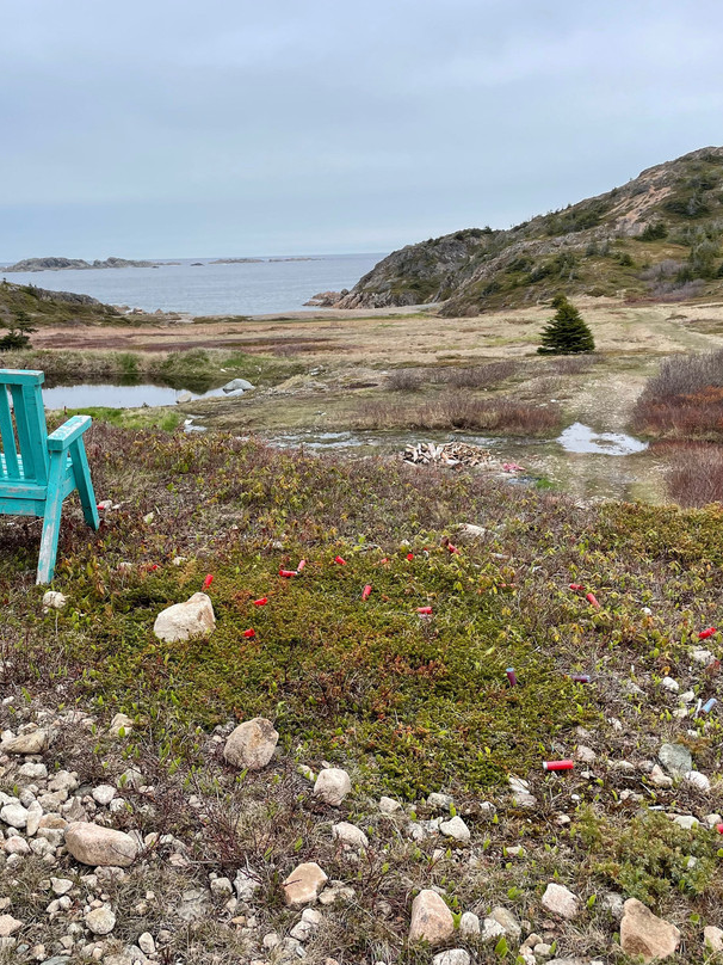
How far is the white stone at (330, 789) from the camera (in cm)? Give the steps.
Edges: (332, 767), (332, 806)
Actual span ≈ 19.1 cm
Span in pixels = 806 - 767 = 39 px
Focal length ≈ 700 px
Depth = focal length × actual span / span in pixels = 700 × 19.1 / 39 = 342.8 cm
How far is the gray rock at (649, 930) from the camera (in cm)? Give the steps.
Edges: (632, 897), (632, 957)
Actual span ≈ 22.5 cm
Span in pixels = 957 - 897 = 60 px
Depth = focal length × actual span / span in pixels = 700 × 22.5 / 60 = 262.5 cm
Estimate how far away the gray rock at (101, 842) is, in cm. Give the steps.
Edges: (64, 835), (135, 856)
Actual span ≈ 31.9 cm
Span in pixels = √((135 - 64)² + (856 - 835)²) = 74 px
Depth = focal length × actual span / span in pixels = 700 × 31.9 / 74 = 301.8 cm
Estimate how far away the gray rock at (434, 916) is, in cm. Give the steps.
Edges: (431, 889), (431, 944)
Actual span ≈ 21.0 cm
Span in pixels = 944 - 889 = 55 px
Depth = focal length × actual span / span in pixels = 700 × 21.0 / 55 = 267.3 cm
